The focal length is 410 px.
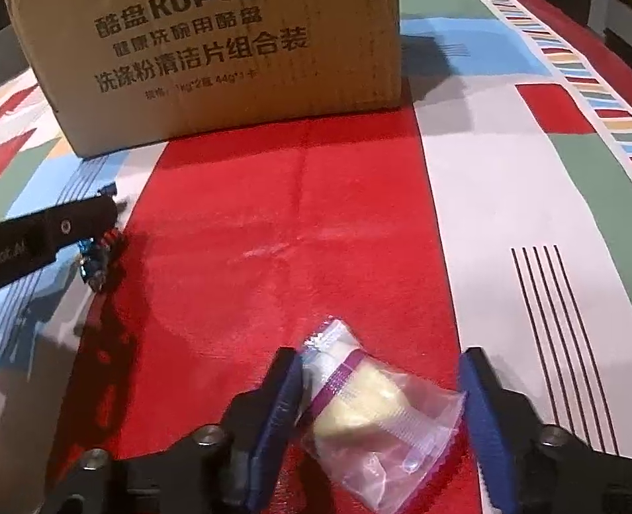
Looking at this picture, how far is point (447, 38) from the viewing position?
0.29 meters

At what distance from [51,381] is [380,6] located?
0.23m

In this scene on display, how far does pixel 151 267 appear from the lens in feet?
0.58

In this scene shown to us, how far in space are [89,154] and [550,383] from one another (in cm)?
30.3

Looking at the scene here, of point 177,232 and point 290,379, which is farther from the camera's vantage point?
point 177,232

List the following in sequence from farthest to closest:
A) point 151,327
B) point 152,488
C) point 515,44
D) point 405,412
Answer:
point 515,44 → point 151,327 → point 405,412 → point 152,488

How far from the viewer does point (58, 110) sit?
0.23 metres

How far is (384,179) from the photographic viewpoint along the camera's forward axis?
18.6 centimetres

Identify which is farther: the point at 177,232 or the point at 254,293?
the point at 177,232

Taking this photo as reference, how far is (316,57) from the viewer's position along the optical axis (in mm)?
197

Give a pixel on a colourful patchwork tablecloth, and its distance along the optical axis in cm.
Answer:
(507, 202), 16.3 cm

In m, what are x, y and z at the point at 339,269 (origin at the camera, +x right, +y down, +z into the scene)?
(0.009, 0.005, 0.158)

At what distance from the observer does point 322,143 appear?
213mm

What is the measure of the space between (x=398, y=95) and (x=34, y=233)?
0.19m

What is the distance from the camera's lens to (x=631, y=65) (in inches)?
59.54

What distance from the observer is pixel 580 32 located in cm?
27.2

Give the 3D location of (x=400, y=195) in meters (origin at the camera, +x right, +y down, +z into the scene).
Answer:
(0.037, -0.028, 0.178)

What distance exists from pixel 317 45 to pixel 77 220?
14.3 centimetres

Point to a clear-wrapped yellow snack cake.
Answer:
[368, 407]
